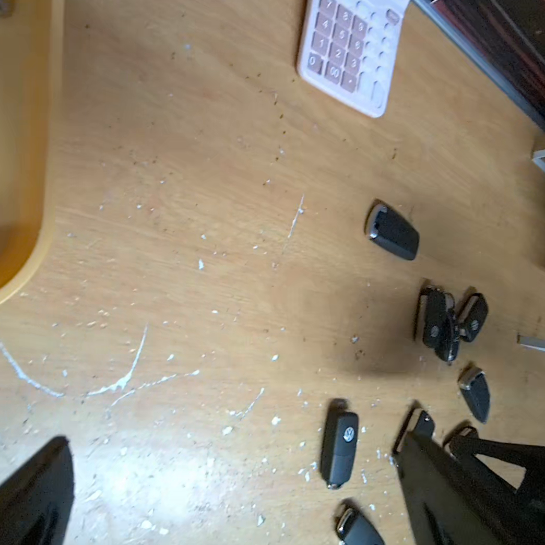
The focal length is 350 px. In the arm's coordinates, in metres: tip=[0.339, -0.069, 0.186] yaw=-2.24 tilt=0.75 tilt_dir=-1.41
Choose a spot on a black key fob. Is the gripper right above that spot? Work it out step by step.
Black key fob: at (357, 533)
Spot straight below the gripper: (97, 343)
Gap right in the picture ≈ 0.250 m
Gap up in the picture ≈ -0.201 m
Picture right, in the arm's axes = (cos(yaw), sin(yaw)) = (cos(-2.24), sin(-2.24)) = (-0.620, -0.784)
Picture up, in the arm's axes = (-sin(yaw), cos(yaw)) = (0.784, -0.620)
Move = gap right × picture right + gap up × picture up = 0.250 × (-0.620, -0.784) + (-0.201) × (0.784, -0.620) = (-0.313, -0.071) m
Target = tip + move = (0.339, -0.069) + (-0.313, -0.071) = (0.026, -0.140) m
Distance to move = √((-0.313)² + (-0.071)²) = 0.321 m
Lined up (within 0.02 m)? 0.321 ≥ 0.02, so no
